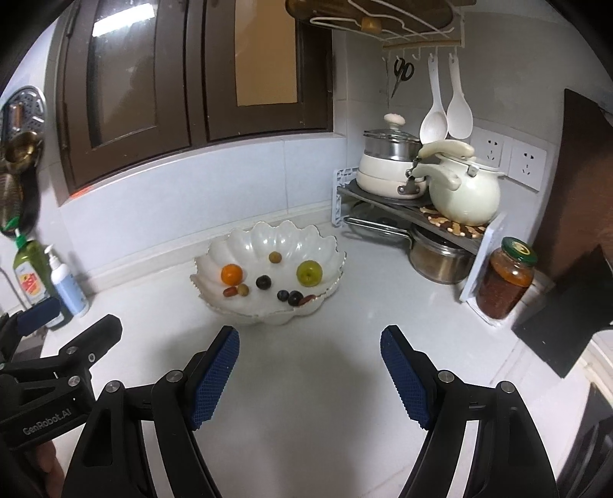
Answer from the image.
Using the jar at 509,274 as the baseline, is the white scalloped bowl at 248,249 farther from the camera or closer to it?
=> farther
The orange at 230,272 is the target. Does the jar need to go farther from the camera or closer to it to reach it? Answer with one word.
=> farther
Which horizontal direction in the frame leads the green apple to the jar?
=> right
Which way, left or right, should the white scalloped bowl at 248,249 be dragged across the image to reach the jar?
=> right
Horizontally in the photo, is the path from the jar to the orange at 230,272 to the right or to the left?
=> left
